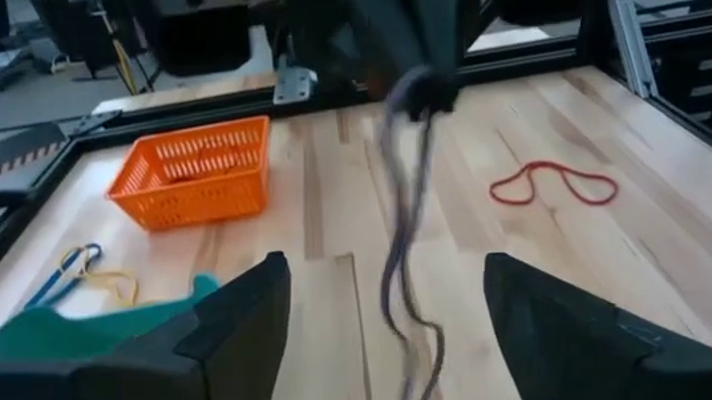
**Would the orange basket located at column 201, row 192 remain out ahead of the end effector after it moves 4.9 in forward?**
yes

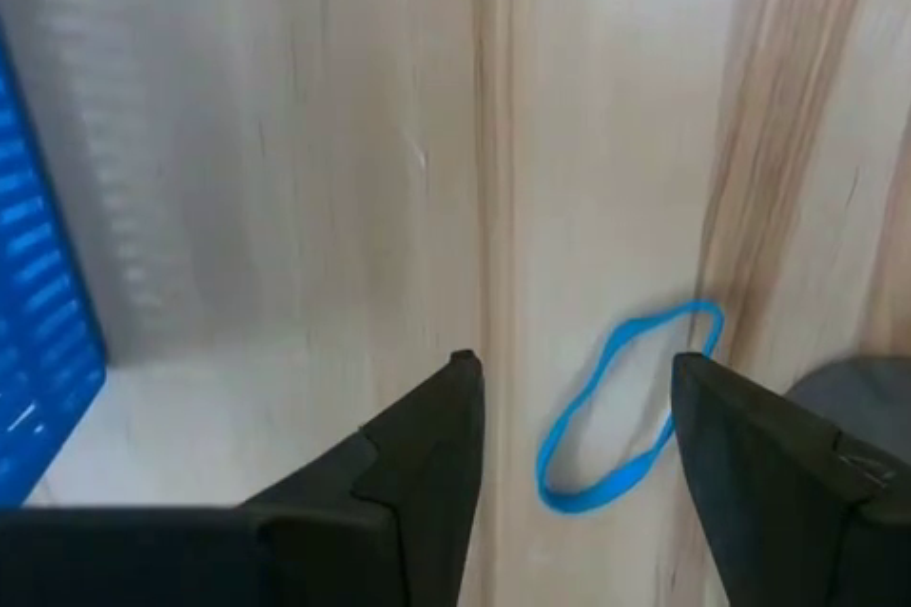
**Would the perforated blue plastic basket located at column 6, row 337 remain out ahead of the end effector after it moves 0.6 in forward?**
yes

